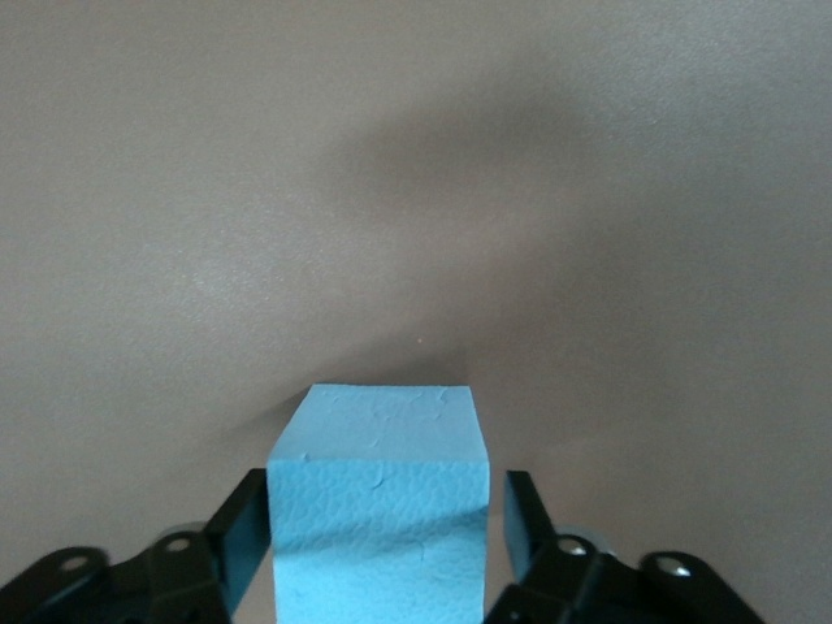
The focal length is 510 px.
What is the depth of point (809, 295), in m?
0.182
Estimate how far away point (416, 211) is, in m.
0.177
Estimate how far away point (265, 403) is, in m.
0.193
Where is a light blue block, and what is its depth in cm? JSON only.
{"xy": [380, 467], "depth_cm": 13.2}
